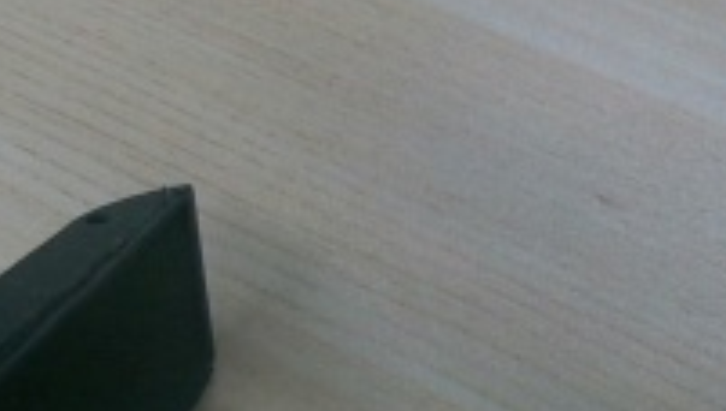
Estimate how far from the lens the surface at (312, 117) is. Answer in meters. Around 0.114 meters.
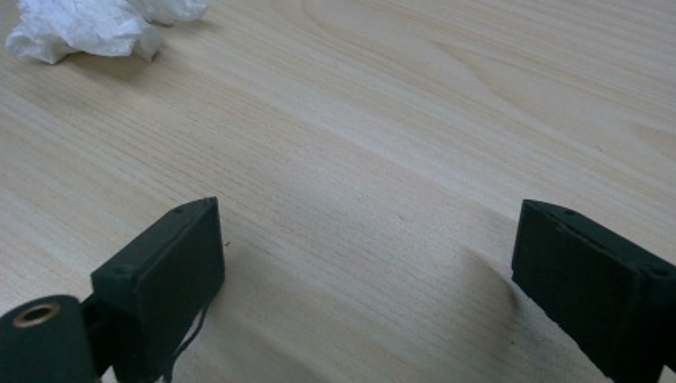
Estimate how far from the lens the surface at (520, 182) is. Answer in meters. Around 0.120 meters.
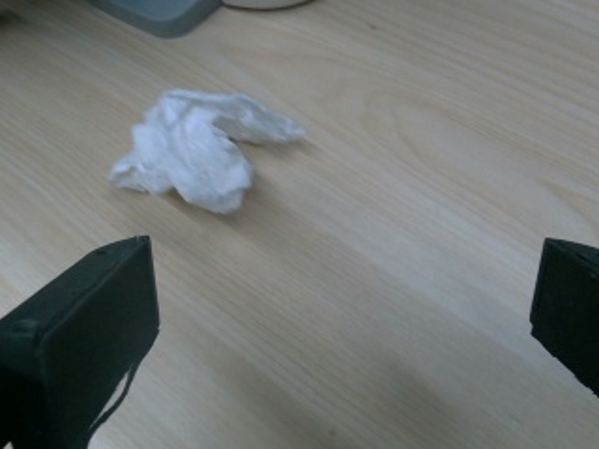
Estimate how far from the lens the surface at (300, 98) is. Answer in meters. Around 0.181 meters.
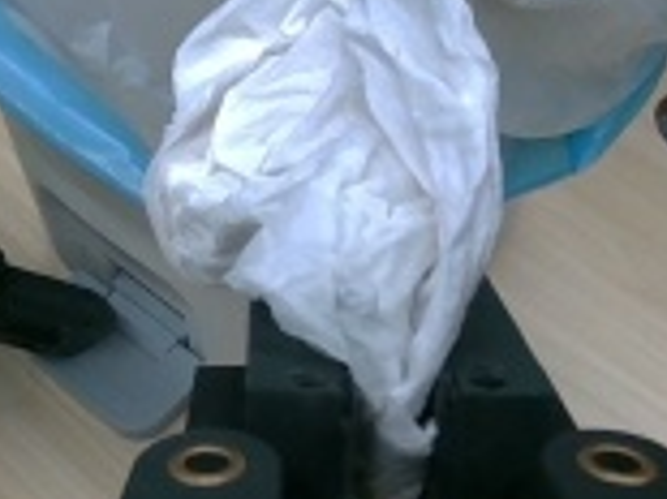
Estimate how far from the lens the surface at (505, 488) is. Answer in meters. Around 0.079 meters.
